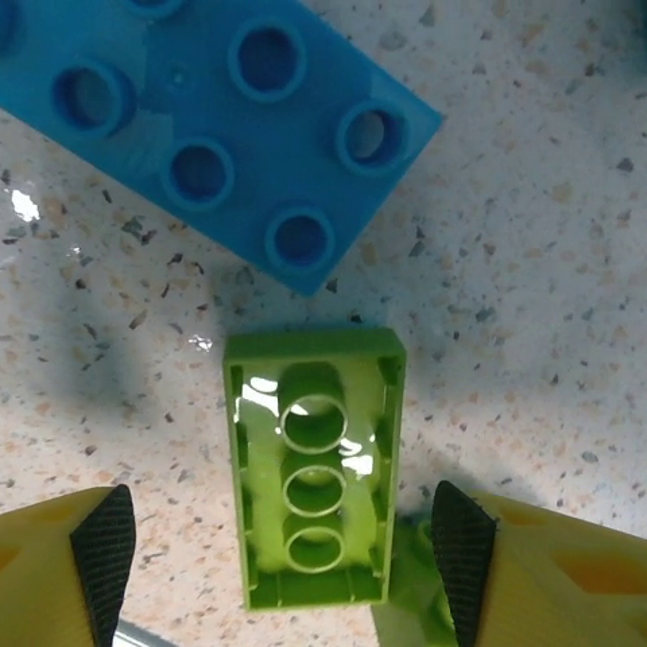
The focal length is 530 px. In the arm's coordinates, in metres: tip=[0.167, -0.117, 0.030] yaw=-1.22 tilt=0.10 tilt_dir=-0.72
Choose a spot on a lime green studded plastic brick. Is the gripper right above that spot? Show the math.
Lime green studded plastic brick: pixel (314, 398)
Going straight down, the gripper lands at: (279, 468)
Error right in the picture ≈ 0.007 m
Error up in the picture ≈ 0.018 m
Picture right, in the arm's axes = (cos(yaw), sin(yaw)) = (cos(-1.22), sin(-1.22)) = (0.344, -0.939)
Picture up, in the arm's axes = (-sin(yaw), cos(yaw)) = (0.939, 0.344)
Move = error right × picture right + error up × picture up = 0.007 × (0.344, -0.939) + 0.018 × (0.939, 0.344) = (0.019, 0.000) m
Goal = tip + move = (0.167, -0.117) + (0.019, 0.000) = (0.186, -0.117) m
Distance to move = √(0.019² + 0.000²) = 0.019 m
Lined up (within 0.02 m)? 0.019 < 0.02, so yes
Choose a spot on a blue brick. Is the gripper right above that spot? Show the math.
Blue brick: pixel (233, 111)
Going straight down, the gripper lands at: (279, 468)
Error right in the picture ≈ -0.007 m
Error up in the picture ≈ 0.066 m
Picture right, in the arm's axes = (cos(yaw), sin(yaw)) = (cos(-1.22), sin(-1.22)) = (0.344, -0.939)
Picture up, in the arm's axes = (-sin(yaw), cos(yaw)) = (0.939, 0.344)
Move = error right × picture right + error up × picture up = -0.007 × (0.344, -0.939) + 0.066 × (0.939, 0.344) = (0.060, 0.029) m
Goal = tip + move = (0.167, -0.117) + (0.060, 0.029) = (0.227, -0.088) m
Distance to move = √(0.060² + 0.029²) = 0.067 m
Lined up (within 0.02 m)? 0.067 ≥ 0.02, so no
